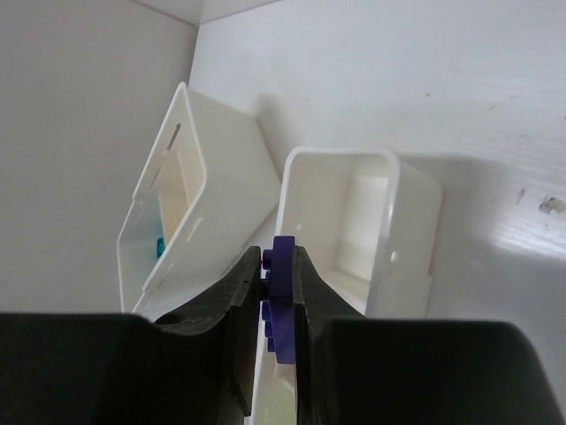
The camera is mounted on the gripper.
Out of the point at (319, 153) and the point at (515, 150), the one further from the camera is the point at (319, 153).
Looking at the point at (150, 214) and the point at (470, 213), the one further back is the point at (150, 214).
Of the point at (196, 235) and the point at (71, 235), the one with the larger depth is the point at (71, 235).
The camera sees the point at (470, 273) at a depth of 20.3 cm.
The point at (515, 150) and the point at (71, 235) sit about 65.1 cm from each other.
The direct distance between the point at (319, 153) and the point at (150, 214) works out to 36.1 cm.
